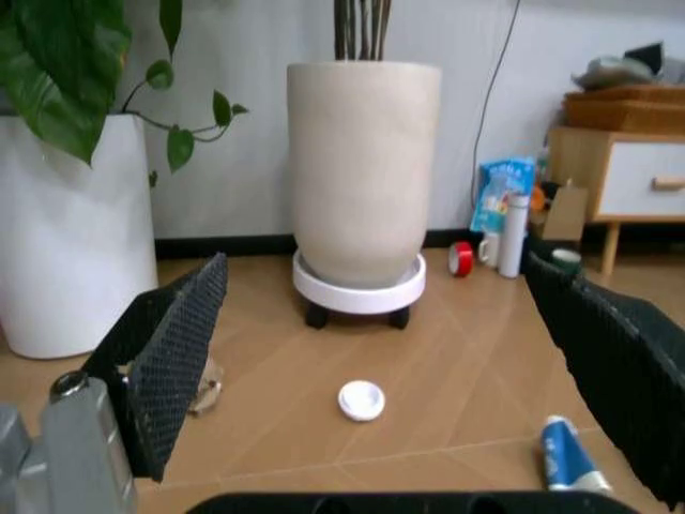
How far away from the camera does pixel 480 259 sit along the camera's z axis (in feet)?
4.334

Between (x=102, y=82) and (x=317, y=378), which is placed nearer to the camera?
(x=102, y=82)

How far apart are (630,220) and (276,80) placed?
1.319 m

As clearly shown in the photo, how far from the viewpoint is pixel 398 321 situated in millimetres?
950

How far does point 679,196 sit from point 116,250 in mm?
1787

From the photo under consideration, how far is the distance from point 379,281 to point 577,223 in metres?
0.816

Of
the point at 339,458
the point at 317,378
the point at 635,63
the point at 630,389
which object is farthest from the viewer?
the point at 635,63

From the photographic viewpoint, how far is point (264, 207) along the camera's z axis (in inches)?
52.09

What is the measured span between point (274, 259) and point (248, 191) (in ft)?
0.713

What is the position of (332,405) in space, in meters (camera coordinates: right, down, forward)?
(-0.015, 0.227, 0.718)

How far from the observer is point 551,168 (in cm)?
137.7

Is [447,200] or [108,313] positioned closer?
[108,313]

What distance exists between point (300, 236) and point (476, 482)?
59.7 centimetres

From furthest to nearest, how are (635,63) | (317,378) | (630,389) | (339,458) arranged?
(635,63), (317,378), (339,458), (630,389)

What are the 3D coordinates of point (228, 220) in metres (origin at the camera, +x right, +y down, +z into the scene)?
(-0.425, -0.115, 1.318)

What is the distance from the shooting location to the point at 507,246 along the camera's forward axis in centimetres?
122.5

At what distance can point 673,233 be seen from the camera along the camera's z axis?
63.11 inches

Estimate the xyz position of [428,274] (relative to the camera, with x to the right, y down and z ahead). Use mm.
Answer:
(326, 40, 1253)

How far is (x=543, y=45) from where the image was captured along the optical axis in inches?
52.44

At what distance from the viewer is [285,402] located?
72.2cm

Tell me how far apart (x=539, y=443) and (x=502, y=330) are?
345 mm

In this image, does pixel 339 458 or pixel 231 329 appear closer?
pixel 339 458

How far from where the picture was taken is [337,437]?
0.653 meters
